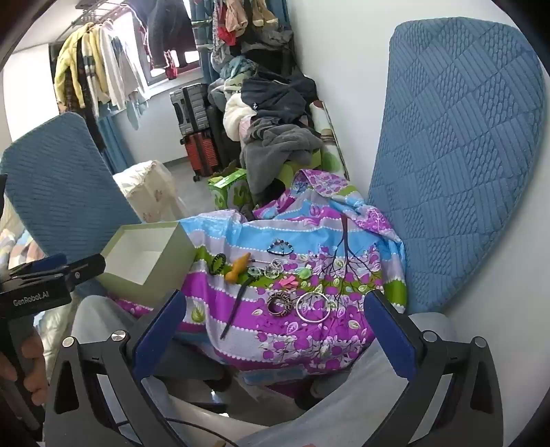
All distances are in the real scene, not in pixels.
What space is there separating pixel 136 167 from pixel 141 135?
1699 millimetres

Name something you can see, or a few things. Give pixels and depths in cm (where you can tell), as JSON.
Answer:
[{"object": "patterned ring", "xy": [279, 303]}, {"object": "orange clip", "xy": [238, 267], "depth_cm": 43.6}, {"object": "dark strap", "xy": [237, 305], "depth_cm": 38.5}, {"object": "pink clip", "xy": [287, 281], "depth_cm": 40.6}, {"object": "beaded bracelet", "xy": [281, 248]}, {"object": "sparkly brooch", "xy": [273, 268], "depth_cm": 44.9}]

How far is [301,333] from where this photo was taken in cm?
33.1

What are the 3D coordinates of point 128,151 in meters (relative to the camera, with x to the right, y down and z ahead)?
(-1.767, -0.947, 2.002)

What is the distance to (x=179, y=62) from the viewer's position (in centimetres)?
98.9

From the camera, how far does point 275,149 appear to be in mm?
708

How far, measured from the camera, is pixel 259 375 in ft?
1.217

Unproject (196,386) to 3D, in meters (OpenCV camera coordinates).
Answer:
(-0.288, 0.588, 0.589)

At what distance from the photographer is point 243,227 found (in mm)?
542

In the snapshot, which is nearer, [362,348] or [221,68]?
[362,348]

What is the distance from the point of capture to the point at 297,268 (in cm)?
44.3

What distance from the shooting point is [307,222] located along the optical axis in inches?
20.85

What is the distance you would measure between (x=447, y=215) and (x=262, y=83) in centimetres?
105.1

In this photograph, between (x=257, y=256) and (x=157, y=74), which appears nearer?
(x=257, y=256)

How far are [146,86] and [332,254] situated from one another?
7.035 feet

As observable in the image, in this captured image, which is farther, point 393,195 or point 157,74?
point 157,74

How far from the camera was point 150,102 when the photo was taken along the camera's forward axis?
169.4 cm

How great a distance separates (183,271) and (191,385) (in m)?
0.527
